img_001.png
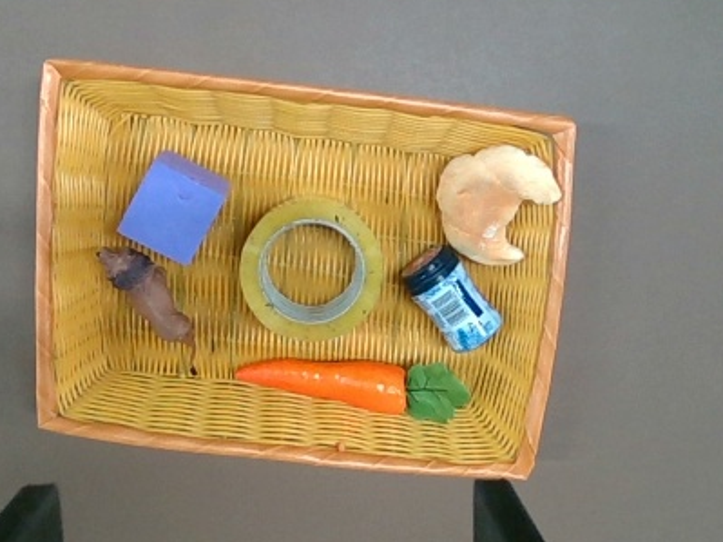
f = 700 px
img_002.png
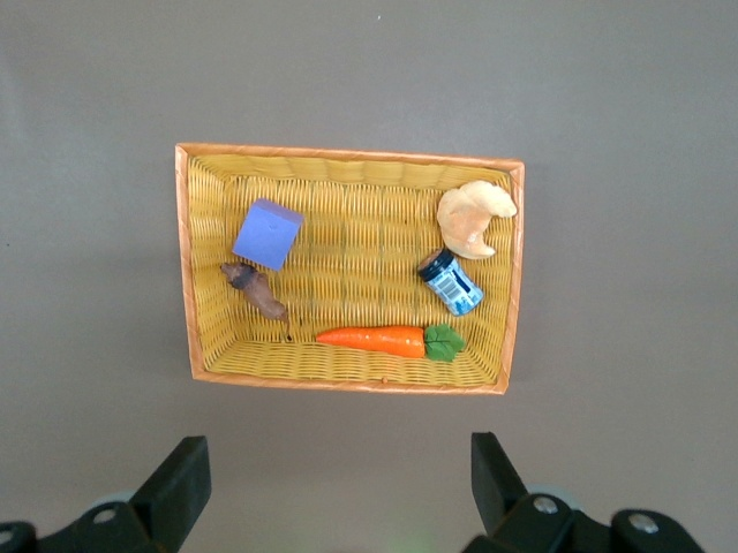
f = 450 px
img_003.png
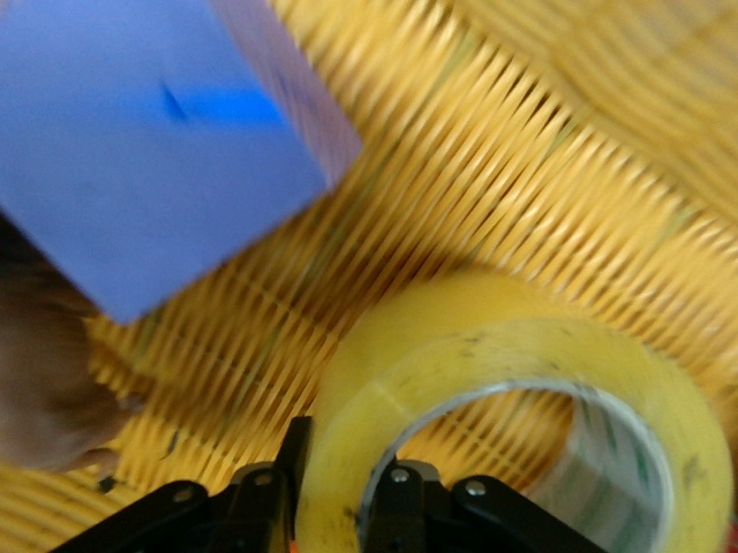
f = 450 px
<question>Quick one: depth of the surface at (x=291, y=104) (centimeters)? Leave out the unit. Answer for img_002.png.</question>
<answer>54.7</answer>
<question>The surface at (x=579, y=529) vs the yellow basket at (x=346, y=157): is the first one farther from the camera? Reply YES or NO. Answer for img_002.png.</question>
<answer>NO</answer>
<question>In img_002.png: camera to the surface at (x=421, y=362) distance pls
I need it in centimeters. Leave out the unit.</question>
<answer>57.9</answer>
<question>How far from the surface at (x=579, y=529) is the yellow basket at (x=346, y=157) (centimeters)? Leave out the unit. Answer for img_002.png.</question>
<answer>44.6</answer>
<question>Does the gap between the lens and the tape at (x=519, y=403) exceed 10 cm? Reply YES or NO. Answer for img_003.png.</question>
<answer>YES</answer>
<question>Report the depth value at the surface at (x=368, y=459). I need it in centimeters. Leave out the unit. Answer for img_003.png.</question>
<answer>10.8</answer>
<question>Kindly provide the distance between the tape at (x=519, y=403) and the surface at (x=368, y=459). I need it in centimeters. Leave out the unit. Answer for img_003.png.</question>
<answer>7.8</answer>
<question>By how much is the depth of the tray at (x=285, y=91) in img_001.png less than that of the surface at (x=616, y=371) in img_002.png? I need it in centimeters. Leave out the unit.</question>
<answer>11.6</answer>
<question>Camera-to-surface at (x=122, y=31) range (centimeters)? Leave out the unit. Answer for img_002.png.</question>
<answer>53.1</answer>
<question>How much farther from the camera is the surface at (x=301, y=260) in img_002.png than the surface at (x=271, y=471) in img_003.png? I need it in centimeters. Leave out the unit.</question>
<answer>45.8</answer>
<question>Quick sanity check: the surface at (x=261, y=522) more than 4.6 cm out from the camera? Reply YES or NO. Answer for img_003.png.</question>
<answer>YES</answer>
